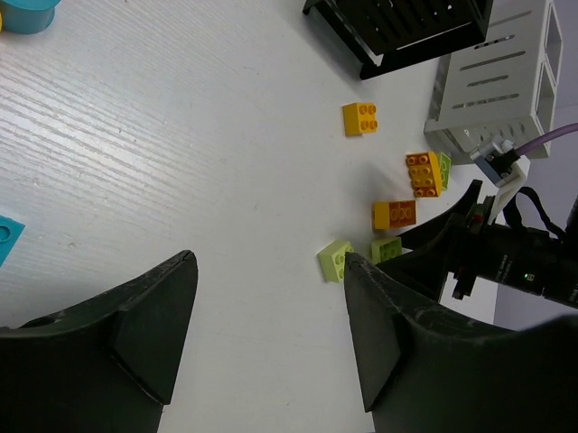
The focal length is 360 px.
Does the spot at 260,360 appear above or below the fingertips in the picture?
Below
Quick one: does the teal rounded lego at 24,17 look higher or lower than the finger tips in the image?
Higher
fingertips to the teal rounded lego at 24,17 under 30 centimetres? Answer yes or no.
Yes
